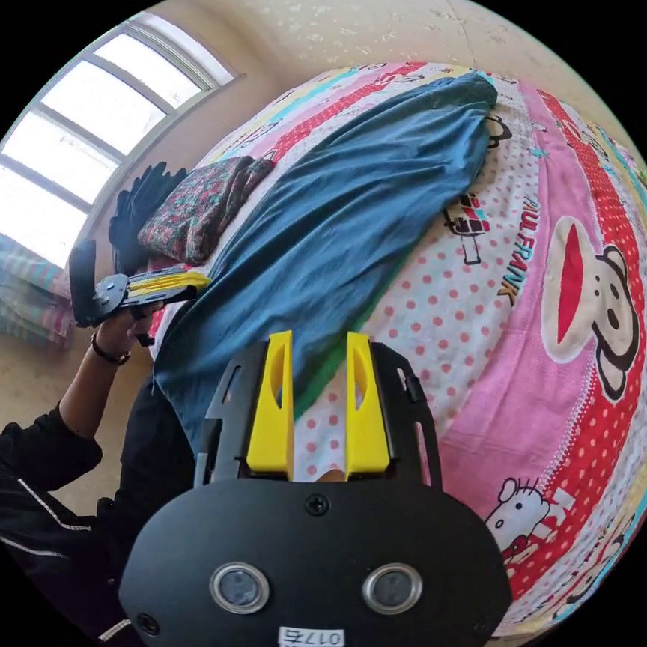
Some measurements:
Given the spot at (177, 490) and the spot at (322, 439), the farther one from the lens is the spot at (177, 490).
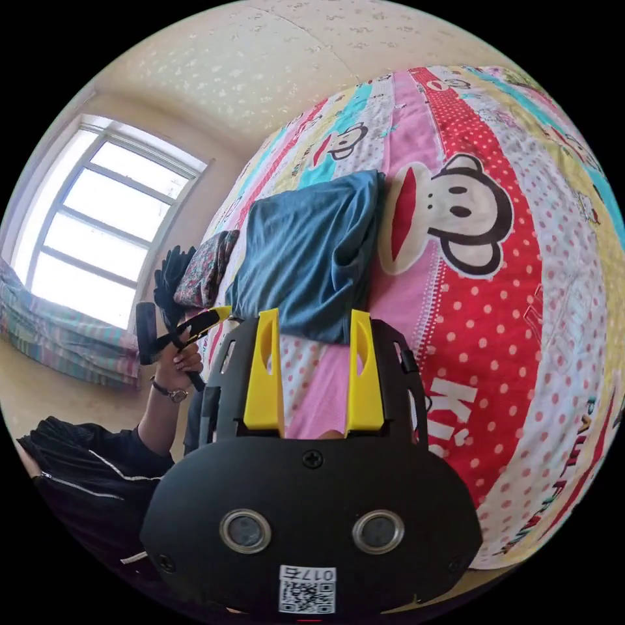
Given the spot at (205, 279) and the spot at (400, 379), the farther one from the lens is the spot at (205, 279).
